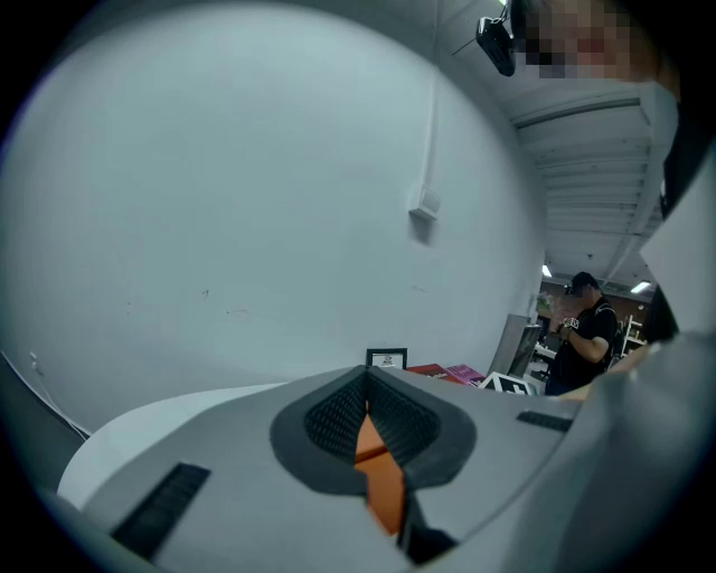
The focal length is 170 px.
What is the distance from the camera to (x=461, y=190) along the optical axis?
55.9cm

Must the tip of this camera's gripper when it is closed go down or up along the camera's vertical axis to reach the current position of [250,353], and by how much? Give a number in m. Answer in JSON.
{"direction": "down", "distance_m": 0.115}

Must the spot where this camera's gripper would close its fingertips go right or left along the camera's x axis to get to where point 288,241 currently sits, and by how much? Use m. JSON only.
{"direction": "left", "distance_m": 0.173}

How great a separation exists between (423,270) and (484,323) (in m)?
0.589

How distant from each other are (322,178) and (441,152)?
0.468 metres

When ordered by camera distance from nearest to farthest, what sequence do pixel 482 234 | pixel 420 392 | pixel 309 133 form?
pixel 420 392 < pixel 309 133 < pixel 482 234

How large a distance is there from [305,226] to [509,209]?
1.119 m

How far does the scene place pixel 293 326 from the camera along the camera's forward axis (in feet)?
1.320

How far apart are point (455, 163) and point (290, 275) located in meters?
0.723

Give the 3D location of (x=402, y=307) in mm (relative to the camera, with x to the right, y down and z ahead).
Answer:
(135, 67, 527)

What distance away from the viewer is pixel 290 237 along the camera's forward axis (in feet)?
1.207

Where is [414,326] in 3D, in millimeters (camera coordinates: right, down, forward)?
(190, 139, 562)

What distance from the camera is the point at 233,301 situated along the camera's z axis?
337 mm

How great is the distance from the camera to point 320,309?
1.391ft

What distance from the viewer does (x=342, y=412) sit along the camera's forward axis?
0.076m

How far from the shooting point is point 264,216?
0.337 m

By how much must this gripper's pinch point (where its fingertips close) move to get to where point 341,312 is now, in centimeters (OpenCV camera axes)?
(-5.6, 1.8, 33.8)

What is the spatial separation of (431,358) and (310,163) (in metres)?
0.776

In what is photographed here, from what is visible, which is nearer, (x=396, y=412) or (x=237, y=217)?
(x=396, y=412)

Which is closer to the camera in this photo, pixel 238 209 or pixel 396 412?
pixel 396 412

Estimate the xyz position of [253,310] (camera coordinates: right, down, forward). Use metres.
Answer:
(-0.250, 0.058, 0.358)

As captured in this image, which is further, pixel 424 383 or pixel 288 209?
pixel 288 209

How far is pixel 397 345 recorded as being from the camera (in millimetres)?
546

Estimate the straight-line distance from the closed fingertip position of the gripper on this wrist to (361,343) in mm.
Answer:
397

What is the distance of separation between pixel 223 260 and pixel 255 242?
3.34 inches

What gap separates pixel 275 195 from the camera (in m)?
0.337

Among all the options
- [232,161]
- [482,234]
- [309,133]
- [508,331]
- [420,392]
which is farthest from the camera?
[508,331]
